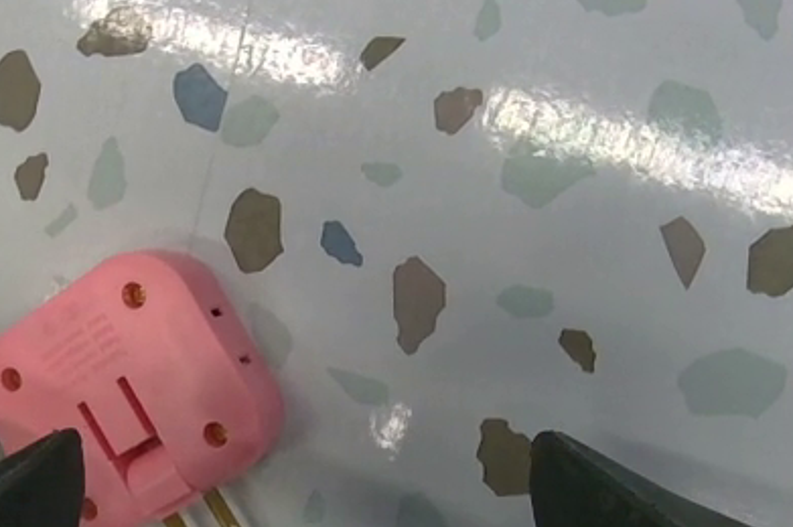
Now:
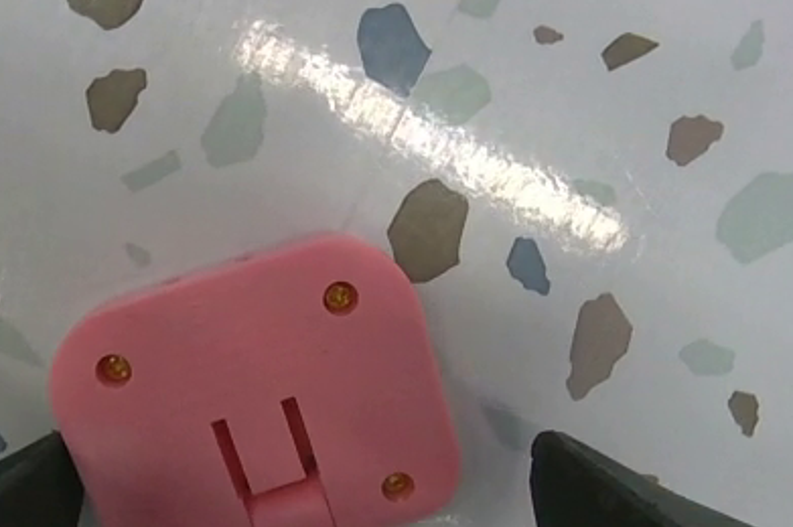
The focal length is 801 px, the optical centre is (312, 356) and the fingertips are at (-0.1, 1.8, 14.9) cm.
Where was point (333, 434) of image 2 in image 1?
[157, 400]
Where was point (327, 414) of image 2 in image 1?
[148, 385]
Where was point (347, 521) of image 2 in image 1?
[189, 470]
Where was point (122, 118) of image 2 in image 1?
[37, 189]
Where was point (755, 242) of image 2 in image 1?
[543, 187]
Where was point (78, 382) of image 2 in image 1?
out of view
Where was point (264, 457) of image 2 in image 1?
[117, 425]
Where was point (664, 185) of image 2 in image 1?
[441, 154]
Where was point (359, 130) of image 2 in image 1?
[189, 163]
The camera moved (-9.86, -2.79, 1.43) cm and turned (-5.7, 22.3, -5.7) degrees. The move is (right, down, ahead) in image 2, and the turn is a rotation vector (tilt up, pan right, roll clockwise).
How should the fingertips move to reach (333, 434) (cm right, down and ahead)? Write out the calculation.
Same point in image 1: (157, 400)
Lens distortion: small
Corrected for the turn = (157, 400) rotated by (5.7, -22.3, 5.7) degrees = (-213, 284)
Shift in x = -213 - 333 = -546 px
Pixels from centre = -213 - 312 = -525 px
Depth = (focal length * move right - pixels from centre * move ahead) / shift = (801 * (-9.86) - (-525) * 1.43) / (-546) = (-7897.86 - (-750.75)) / (-546) = -7147.11 / (-546) = 13.1 cm
Right of the camera = (x - centre x) * depth / focal length = (333 - 312) * 13.1 / 801 = 0.3 cm
Down from the camera = (y - centre y) * depth / focal length = (434 - 356) * 13.1 / 801 = 1.3 cm
Offset = (right, down, depth) - fingertips = (0.3, 1.3, 13.1) - (-0.1, 1.8, 14.9) = (0.4, -0.5, -1.8) cm
Between the fingers? maybe
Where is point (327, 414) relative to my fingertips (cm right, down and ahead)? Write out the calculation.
Same point in image 1: (148, 385)
Lens distortion: small
Corrected for the turn = (148, 385) rotated by (5.7, -22.3, 5.7) degrees = (-225, 265)
Shift in x = -225 - 327 = -552 px
Pixels from centre = -225 - 312 = -537 px
Depth = (focal length * move right - pixels from centre * move ahead) / shift = (801 * (-9.86) - (-537) * 1.43) / (-552) = (-7897.86 - (-767.91)) / (-552) = -7129.95 / (-552) = 12.9 cm
Right of the camera = (x - centre x) * depth / focal length = (327 - 312) * 12.9 / 801 = 0.2 cm
Down from the camera = (y - centre y) * depth / focal length = (414 - 356) * 12.9 / 801 = 0.9 cm
Offset = (right, down, depth) - fingertips = (0.2, 0.9, 12.9) - (-0.1, 1.8, 14.9) = (0.3, -0.9, -2.0) cm
Between the fingers? no
